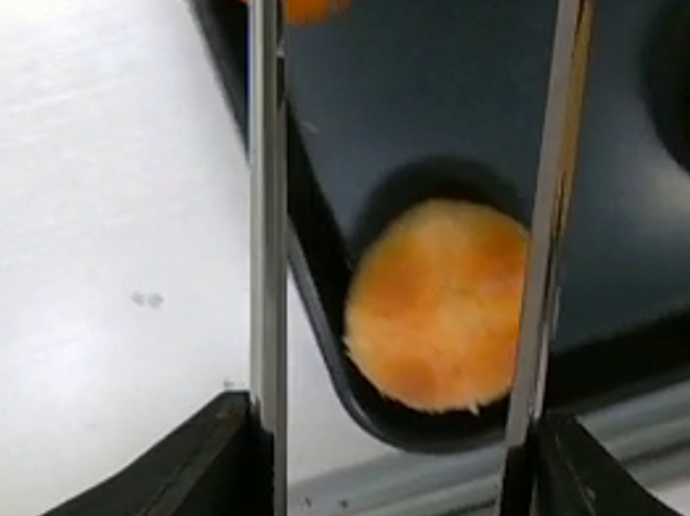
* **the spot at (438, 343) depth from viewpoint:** 31.3 centimetres
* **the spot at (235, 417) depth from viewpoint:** 13.7 centimetres
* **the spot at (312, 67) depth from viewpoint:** 31.9 centimetres
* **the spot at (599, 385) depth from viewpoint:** 34.8 centimetres
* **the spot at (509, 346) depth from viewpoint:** 31.7 centimetres
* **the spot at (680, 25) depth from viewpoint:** 31.8 centimetres
